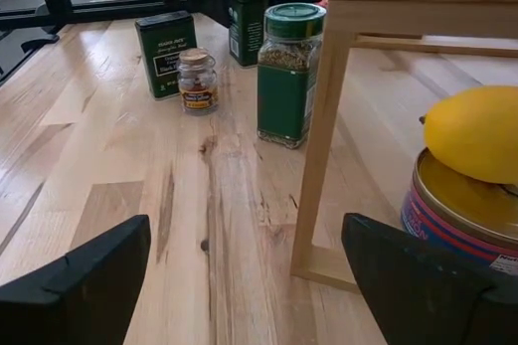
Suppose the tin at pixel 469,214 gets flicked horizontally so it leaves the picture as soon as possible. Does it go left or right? right
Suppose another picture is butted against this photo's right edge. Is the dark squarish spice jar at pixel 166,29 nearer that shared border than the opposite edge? no
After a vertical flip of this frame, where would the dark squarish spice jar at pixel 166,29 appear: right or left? left
